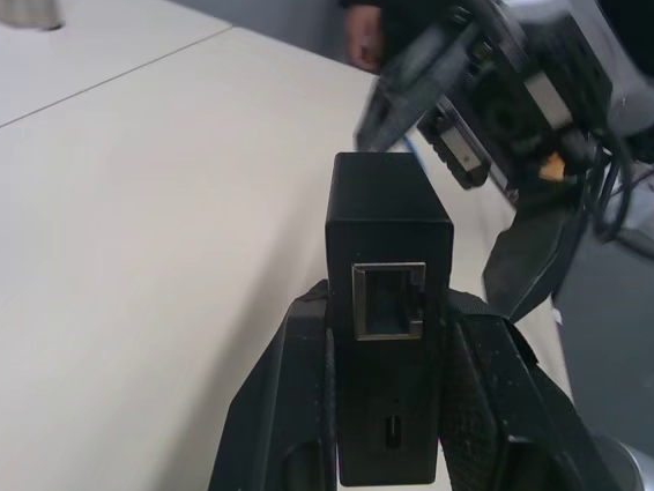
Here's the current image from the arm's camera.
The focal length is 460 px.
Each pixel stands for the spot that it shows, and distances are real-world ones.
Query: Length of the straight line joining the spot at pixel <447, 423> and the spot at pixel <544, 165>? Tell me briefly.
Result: Looks like 11.7 centimetres.
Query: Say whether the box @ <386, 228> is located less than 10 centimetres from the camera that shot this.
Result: yes
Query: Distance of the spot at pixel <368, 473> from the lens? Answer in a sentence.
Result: Its depth is about 8.6 centimetres.
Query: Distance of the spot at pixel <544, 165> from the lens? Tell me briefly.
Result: About 16.1 centimetres from the camera.
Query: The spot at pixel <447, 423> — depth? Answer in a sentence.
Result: I'd estimate 7.8 centimetres.
